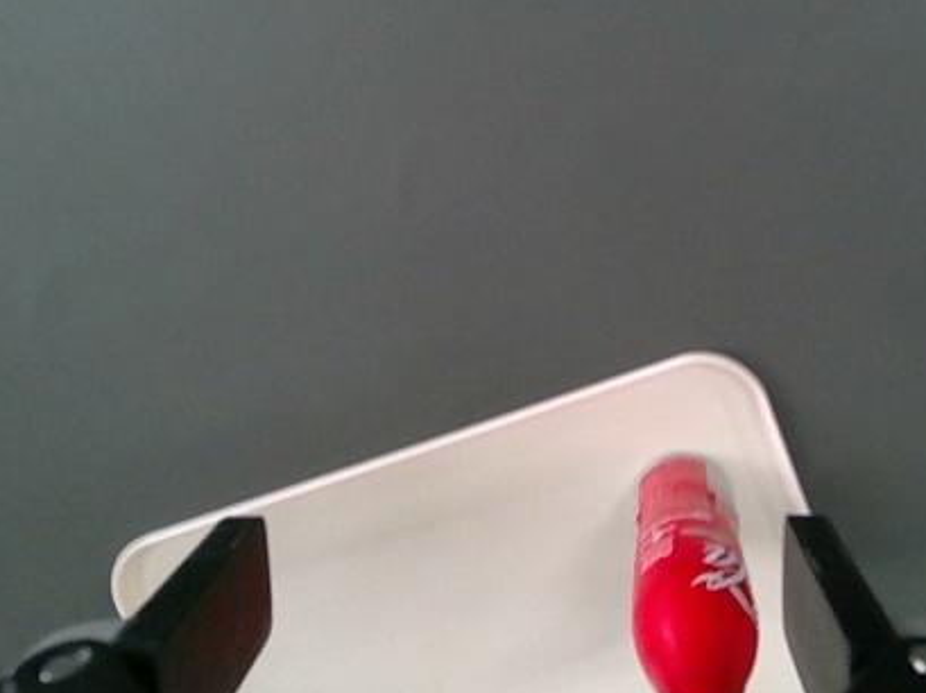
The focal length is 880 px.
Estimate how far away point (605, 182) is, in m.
0.41
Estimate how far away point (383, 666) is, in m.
0.46
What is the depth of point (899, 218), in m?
0.40
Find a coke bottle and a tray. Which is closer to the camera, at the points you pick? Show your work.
Coke bottle: at (691, 617), depth ≈ 27.8 cm
Tray: at (447, 594), depth ≈ 45.3 cm
Depths: 27.8 < 45.3
Answer: coke bottle
